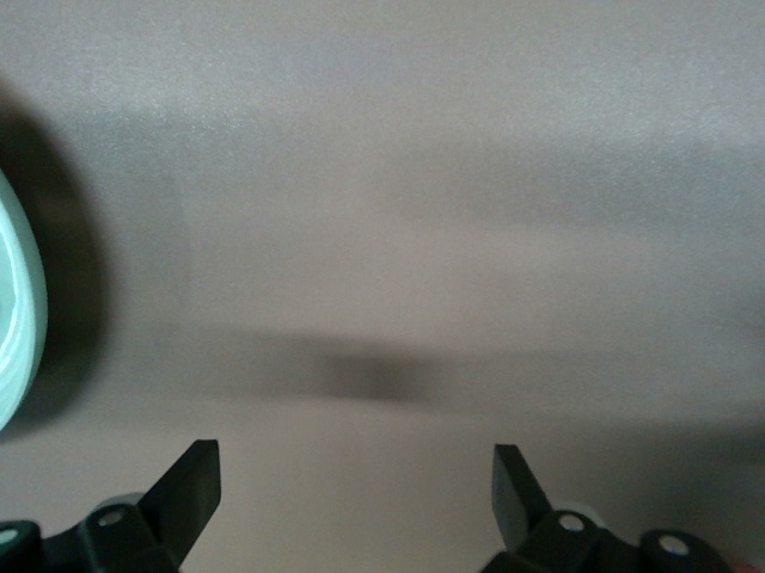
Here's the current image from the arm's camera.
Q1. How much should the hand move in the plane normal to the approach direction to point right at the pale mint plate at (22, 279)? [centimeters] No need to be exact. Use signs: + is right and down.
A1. (-13, -7)

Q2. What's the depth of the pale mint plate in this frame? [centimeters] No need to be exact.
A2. 17

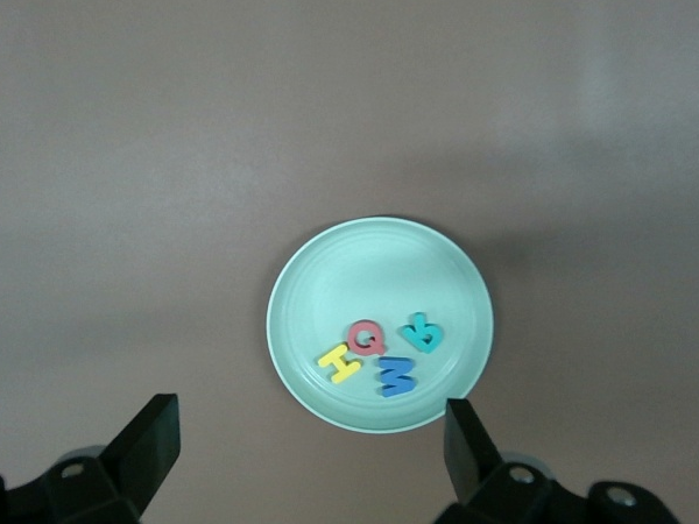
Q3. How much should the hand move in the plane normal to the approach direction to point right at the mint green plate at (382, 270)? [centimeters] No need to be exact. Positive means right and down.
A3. (5, -2)

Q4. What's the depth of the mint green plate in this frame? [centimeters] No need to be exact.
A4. 41

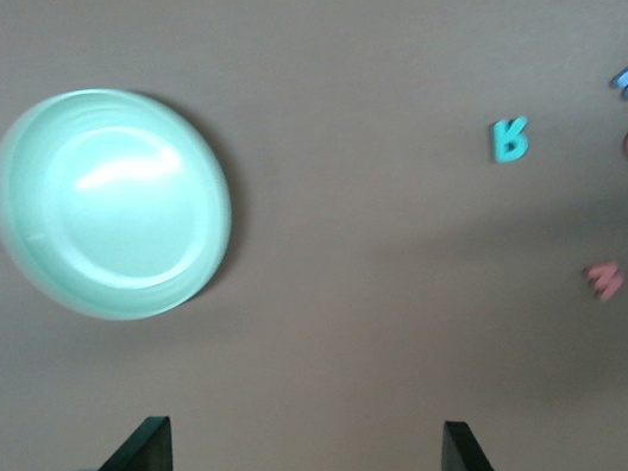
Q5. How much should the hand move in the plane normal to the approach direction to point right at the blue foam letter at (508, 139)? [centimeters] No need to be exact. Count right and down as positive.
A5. (16, -15)

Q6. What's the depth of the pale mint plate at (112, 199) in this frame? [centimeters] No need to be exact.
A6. 42

